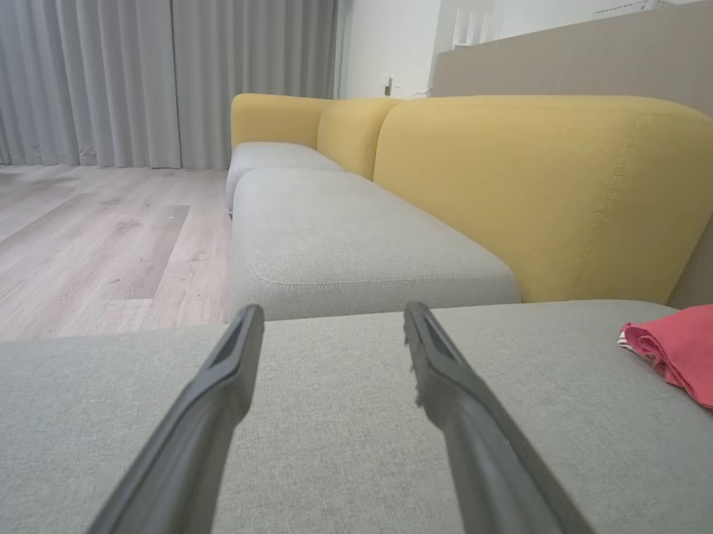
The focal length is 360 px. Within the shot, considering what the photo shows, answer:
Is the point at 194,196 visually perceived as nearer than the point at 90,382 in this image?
No

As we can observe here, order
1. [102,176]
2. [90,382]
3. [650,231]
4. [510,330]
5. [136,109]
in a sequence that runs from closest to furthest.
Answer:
[90,382], [510,330], [650,231], [102,176], [136,109]

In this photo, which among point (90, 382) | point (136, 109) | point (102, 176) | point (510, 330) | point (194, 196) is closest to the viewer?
point (90, 382)

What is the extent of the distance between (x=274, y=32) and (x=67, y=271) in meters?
2.90

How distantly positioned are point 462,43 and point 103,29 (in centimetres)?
289.2

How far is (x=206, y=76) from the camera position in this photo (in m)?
3.16

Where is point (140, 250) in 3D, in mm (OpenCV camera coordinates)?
(-918, -72, 1474)

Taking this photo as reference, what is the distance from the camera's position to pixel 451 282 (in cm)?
69.1

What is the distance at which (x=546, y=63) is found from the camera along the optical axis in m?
1.16

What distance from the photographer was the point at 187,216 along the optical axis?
6.494ft

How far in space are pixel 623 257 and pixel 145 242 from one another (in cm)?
167.8

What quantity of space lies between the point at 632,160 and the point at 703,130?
155mm

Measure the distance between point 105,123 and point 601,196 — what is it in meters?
3.72

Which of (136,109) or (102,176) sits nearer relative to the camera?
(102,176)

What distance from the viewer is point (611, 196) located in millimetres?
652

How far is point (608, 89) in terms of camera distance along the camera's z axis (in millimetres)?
968

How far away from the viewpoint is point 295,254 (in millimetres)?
670

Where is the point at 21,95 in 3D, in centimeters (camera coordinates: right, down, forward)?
(-278.6, -144.4, 277.5)

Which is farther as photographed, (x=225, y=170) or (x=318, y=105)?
(x=225, y=170)

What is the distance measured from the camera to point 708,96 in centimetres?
76.0

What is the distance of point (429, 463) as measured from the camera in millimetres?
245

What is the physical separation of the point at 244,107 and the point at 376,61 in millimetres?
965

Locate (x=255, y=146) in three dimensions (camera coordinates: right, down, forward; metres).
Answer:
(-0.649, -0.770, 2.306)
